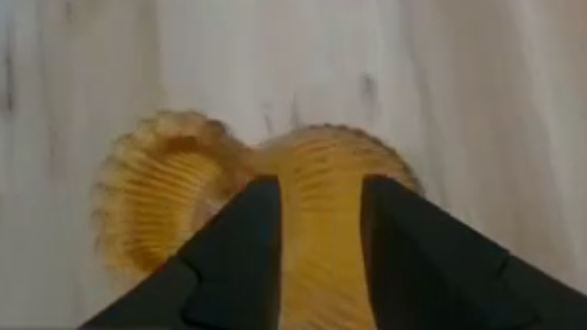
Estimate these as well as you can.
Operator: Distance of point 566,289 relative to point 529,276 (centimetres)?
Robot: 0.4 cm
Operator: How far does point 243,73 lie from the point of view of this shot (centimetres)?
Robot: 24.6 cm
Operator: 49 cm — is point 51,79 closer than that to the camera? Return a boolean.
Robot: true
